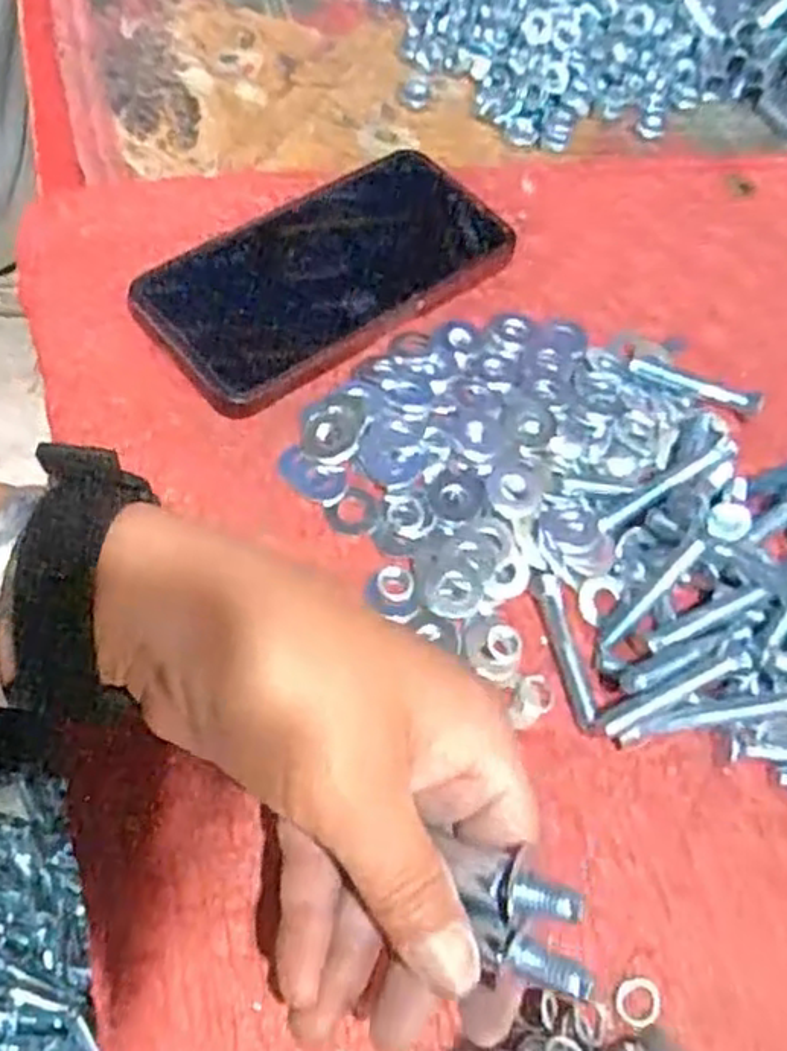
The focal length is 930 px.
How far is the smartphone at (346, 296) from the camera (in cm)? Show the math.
Edge pixels: (173, 358), (466, 186)
Physical size parallel to the image plane ≈ 14.9 cm
Size in the image = √((466 - 173)² + (358 - 186)²) = 340 px
Depth = focal length × physical size / size in the image = 930 × 14.9 / 340 = 40.8 cm
